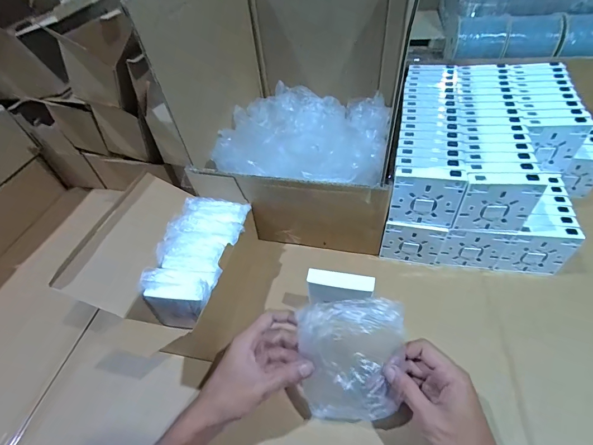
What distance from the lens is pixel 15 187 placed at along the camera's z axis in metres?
0.608

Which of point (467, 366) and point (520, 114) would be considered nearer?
point (467, 366)

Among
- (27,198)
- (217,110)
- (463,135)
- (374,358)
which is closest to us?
(374,358)

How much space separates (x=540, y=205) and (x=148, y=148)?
2.126ft

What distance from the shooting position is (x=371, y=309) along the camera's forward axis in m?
0.347

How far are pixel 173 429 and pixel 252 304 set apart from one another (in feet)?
0.721

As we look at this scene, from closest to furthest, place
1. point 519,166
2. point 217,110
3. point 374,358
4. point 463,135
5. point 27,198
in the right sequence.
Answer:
point 374,358 → point 519,166 → point 463,135 → point 217,110 → point 27,198

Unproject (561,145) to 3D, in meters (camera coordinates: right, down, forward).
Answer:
(0.394, -0.115, 0.475)

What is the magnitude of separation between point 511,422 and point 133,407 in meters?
0.467

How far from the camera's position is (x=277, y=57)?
626 millimetres

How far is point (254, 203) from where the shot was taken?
509 millimetres

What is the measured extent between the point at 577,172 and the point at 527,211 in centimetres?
24.7

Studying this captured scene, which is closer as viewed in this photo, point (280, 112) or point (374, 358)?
point (374, 358)

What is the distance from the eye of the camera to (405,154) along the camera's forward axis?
0.437 metres

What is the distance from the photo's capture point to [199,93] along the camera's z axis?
0.497m

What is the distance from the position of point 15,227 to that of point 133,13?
52.7cm

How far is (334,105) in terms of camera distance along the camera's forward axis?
0.640m

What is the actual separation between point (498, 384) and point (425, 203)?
244mm

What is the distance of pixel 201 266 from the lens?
42.5cm

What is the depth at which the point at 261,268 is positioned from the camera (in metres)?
0.570

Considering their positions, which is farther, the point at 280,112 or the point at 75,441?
the point at 280,112

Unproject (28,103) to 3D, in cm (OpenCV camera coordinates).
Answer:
(-51.0, -22.5, 60.7)

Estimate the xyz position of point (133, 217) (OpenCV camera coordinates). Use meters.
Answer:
(-0.265, -0.008, 0.519)
